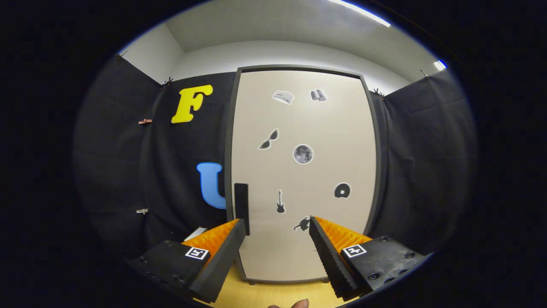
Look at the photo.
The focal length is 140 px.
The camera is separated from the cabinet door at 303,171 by 31 cm.
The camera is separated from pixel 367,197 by 30 cm.
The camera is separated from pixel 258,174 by 31 cm.
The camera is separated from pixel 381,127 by 81 cm.
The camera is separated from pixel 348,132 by 31 cm.
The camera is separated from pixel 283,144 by 31 cm.
